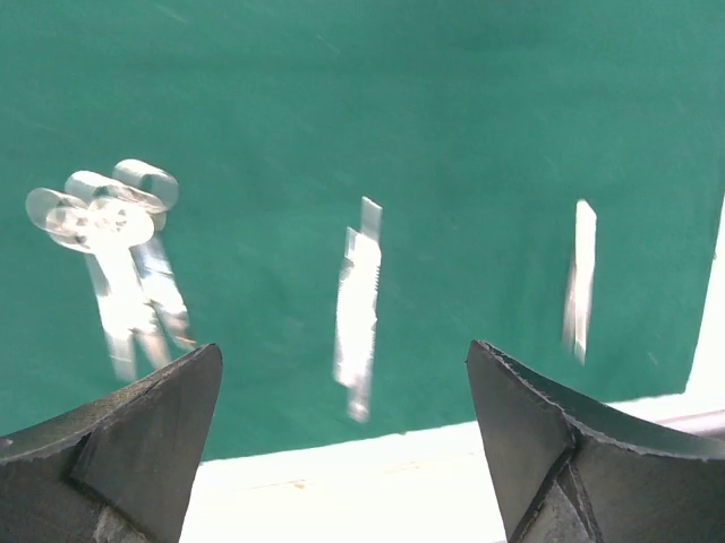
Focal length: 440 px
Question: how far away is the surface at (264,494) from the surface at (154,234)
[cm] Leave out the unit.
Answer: 23.3

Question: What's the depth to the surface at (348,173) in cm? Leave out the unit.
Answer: 31.7

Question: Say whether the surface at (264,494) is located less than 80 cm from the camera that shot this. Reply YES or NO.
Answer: YES

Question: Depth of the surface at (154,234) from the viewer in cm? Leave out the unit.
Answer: 30.1

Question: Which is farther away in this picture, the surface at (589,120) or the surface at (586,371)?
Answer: surface at (586,371)

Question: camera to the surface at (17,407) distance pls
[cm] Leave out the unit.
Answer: 31.2

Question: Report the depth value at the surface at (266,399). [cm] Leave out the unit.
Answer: 34.8

